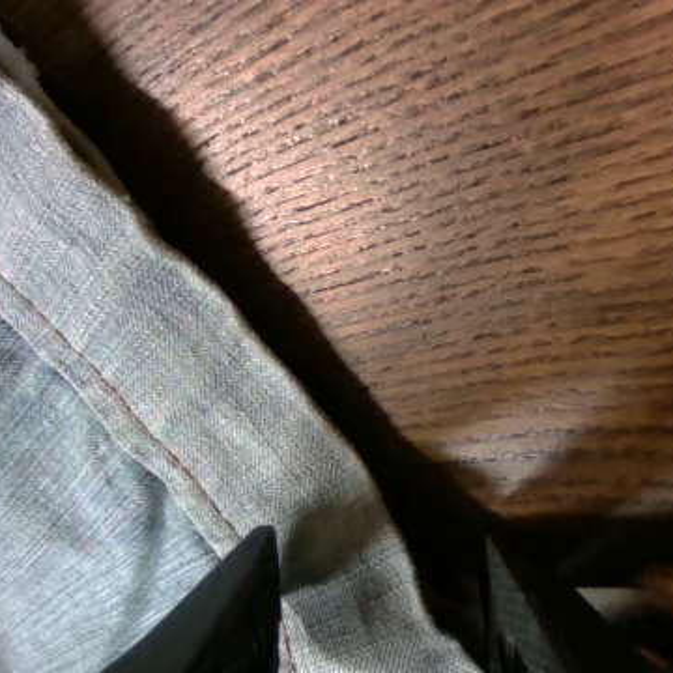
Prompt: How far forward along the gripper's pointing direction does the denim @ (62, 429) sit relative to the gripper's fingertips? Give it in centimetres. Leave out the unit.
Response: 2.6

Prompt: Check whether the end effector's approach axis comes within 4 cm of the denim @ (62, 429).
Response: Nope

